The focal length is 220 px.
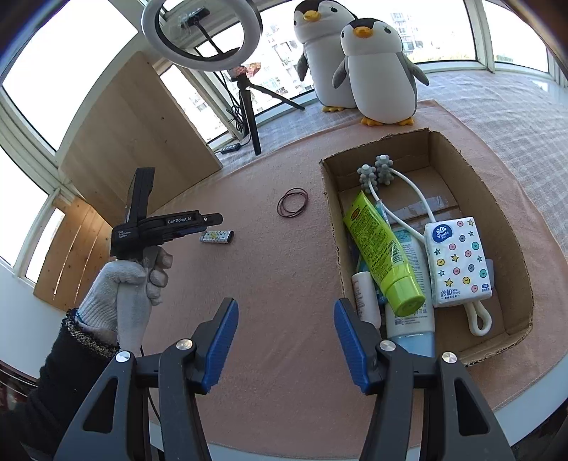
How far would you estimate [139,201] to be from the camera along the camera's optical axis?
0.763ft

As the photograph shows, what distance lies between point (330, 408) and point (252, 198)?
35.4 cm

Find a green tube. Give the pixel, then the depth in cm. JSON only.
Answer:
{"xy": [381, 251], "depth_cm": 18.7}

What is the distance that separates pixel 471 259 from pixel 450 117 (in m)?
0.34

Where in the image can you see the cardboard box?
(514, 248)

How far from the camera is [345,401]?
175mm

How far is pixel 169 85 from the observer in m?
0.42

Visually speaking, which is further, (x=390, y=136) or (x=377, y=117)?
(x=377, y=117)

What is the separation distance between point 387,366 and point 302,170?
0.35 m

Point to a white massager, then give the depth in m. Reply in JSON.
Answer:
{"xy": [376, 174], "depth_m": 0.257}

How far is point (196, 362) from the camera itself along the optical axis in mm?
68

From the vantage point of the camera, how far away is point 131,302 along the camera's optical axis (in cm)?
22.1

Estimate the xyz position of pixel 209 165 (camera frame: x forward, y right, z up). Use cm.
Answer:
(51.7, -19.6, 20.9)

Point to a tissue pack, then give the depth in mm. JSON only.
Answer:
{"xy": [458, 261], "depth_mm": 140}

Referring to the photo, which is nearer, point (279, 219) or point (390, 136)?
point (390, 136)

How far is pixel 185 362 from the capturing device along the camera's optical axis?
6.6 cm

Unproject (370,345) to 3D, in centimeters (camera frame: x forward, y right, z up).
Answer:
(7.7, 3.4, -4.0)

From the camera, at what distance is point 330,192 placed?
0.830 feet

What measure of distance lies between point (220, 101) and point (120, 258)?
472mm

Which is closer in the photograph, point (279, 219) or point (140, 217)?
point (140, 217)

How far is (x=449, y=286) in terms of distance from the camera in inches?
5.45
